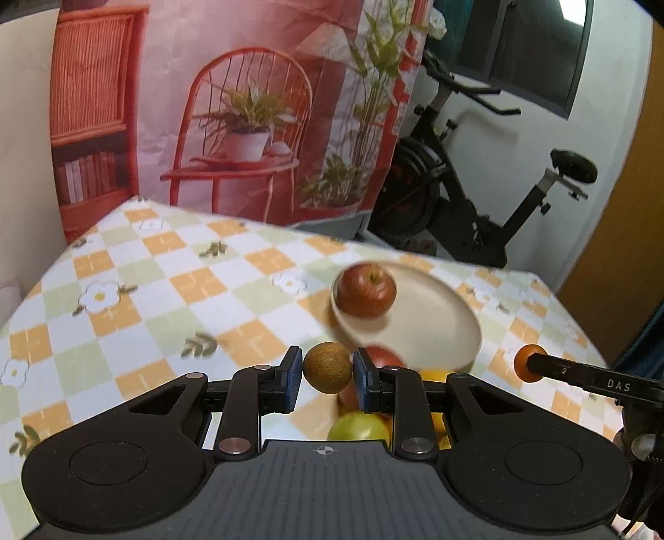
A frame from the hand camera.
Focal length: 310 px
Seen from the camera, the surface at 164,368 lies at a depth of 0.249 m.
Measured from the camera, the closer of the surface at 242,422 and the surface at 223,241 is the surface at 242,422.
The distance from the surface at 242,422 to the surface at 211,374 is 0.212 m.
